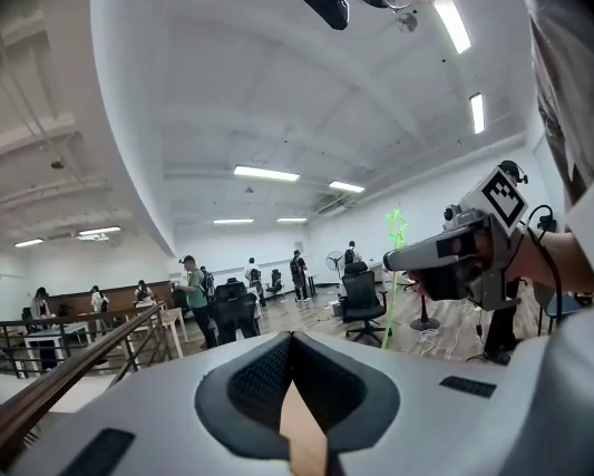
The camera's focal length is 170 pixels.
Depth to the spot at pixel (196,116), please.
1974 mm
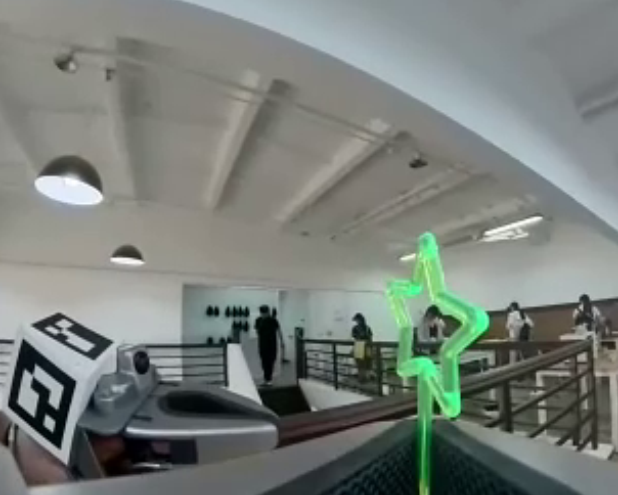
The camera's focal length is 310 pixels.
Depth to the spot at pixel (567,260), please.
4037 mm
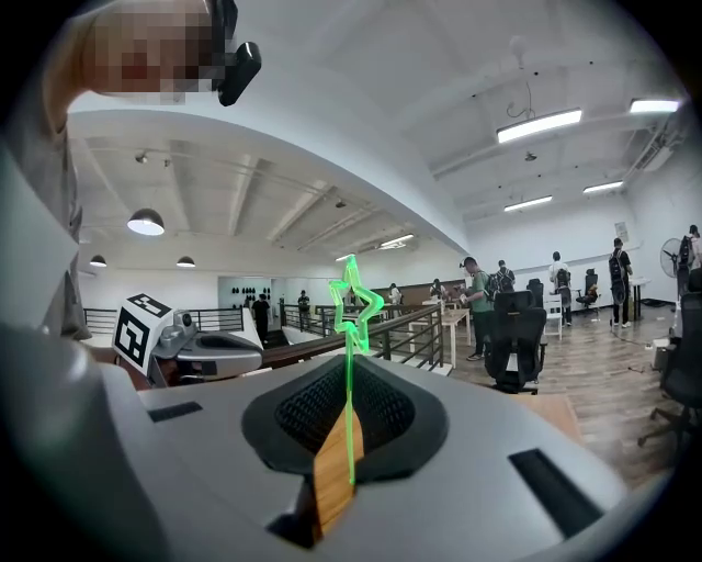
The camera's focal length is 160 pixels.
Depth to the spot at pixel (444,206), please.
2905 mm
